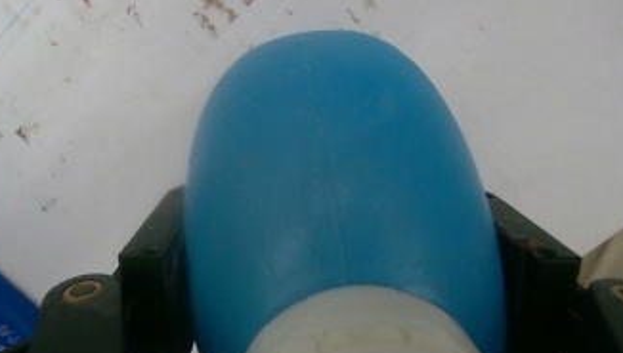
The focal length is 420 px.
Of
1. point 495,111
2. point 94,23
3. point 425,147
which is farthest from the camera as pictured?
point 495,111

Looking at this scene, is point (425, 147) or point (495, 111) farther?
point (495, 111)

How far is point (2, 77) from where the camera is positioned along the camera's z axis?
21.2 cm

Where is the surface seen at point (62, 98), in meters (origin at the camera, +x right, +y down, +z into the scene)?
(-0.136, -0.043, 0.217)

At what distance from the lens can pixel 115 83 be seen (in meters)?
0.22

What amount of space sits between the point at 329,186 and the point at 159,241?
3.5cm

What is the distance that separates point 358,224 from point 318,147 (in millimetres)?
17

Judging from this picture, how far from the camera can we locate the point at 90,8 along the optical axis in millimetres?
210

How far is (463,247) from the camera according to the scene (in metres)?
0.08

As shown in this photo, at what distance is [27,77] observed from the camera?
0.21 m

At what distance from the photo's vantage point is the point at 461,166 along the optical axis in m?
0.09

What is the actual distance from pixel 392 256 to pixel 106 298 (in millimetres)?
50

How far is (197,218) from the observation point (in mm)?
83

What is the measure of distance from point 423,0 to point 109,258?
0.745ft

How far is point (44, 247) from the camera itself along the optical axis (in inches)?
9.14

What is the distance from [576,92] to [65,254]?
306 millimetres

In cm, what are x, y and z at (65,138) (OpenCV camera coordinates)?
(-13.6, -2.1, 22.1)

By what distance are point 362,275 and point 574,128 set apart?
0.743 ft

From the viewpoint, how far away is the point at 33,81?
0.702 ft

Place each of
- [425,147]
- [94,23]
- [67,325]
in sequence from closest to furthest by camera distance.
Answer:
[67,325]
[425,147]
[94,23]

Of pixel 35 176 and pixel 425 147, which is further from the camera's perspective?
pixel 35 176

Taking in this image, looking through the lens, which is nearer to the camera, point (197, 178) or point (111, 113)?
point (197, 178)

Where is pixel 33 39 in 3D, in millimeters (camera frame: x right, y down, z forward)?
(-147, -73, 210)
